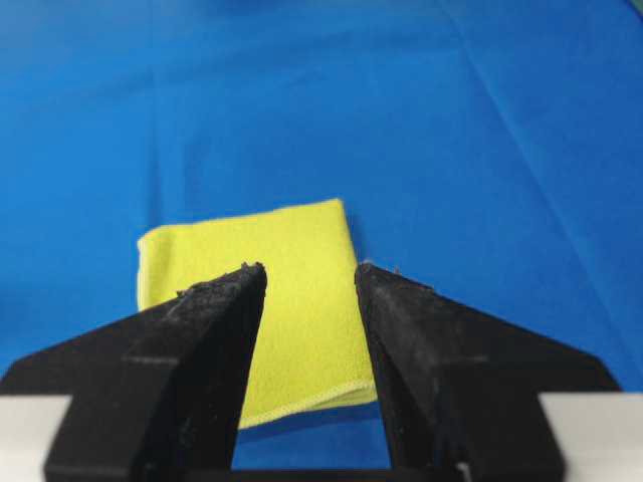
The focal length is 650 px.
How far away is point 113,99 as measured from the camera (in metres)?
0.57

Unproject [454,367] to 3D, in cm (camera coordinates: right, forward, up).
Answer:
(1.8, 8.4, -1.5)

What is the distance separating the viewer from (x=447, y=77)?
552 millimetres

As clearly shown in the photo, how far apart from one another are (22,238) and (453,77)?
36.6 centimetres

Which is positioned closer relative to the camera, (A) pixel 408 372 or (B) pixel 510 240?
(A) pixel 408 372

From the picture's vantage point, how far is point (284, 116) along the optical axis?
21.24 inches

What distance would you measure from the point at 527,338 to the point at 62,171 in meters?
0.49

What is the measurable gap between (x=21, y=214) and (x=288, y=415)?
10.57 inches

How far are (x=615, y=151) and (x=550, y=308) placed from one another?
6.11 inches

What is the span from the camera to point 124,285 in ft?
1.45

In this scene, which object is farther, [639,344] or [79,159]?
[79,159]

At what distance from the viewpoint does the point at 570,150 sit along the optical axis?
48.7 cm

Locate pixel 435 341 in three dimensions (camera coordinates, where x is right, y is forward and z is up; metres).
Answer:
(0.017, 0.093, -0.013)

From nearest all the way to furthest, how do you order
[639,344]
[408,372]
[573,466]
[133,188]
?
[573,466] < [408,372] < [639,344] < [133,188]

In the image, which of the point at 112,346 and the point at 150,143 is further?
the point at 150,143

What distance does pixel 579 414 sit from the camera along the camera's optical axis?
0.252 ft

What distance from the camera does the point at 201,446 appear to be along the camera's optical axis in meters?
0.12

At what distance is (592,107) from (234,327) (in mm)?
474

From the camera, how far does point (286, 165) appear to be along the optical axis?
50.4 centimetres

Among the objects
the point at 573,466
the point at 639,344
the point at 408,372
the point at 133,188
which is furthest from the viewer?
the point at 133,188

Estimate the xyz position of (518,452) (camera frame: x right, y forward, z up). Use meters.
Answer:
(0.024, 0.077, -0.024)

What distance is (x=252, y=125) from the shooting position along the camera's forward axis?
1.760 ft

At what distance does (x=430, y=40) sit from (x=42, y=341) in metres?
0.41
